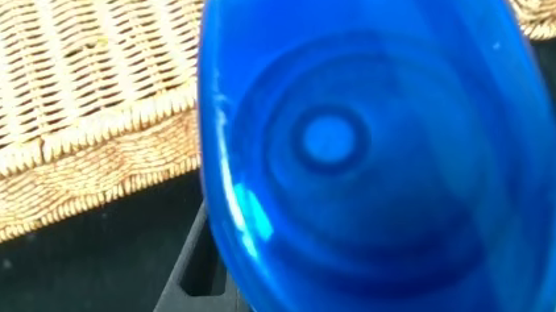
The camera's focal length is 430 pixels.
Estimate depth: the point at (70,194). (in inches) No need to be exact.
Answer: The camera is 7in from the point at (70,194).
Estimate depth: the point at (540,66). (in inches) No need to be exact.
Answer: The camera is 9in from the point at (540,66).
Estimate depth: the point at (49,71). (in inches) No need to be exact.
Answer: The camera is 9in from the point at (49,71).
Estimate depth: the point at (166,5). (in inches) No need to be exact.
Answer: The camera is 9in from the point at (166,5).
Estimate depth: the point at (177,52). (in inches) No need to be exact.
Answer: The camera is 9in from the point at (177,52).
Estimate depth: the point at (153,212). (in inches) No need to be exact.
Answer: The camera is 8in from the point at (153,212).
